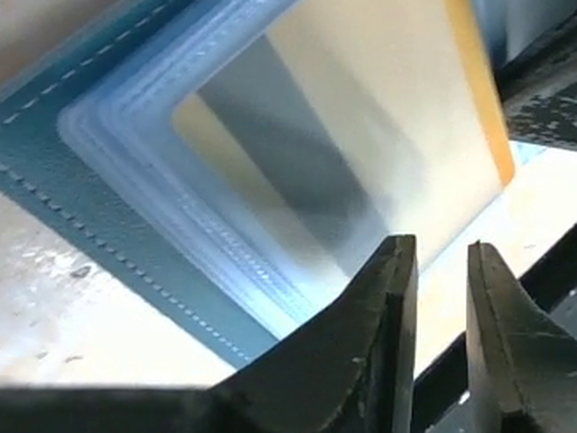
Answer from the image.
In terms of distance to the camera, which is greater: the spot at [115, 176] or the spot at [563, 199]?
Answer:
spot at [563, 199]
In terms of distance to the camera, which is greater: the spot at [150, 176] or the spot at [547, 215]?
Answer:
spot at [547, 215]
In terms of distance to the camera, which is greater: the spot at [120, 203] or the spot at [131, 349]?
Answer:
spot at [131, 349]
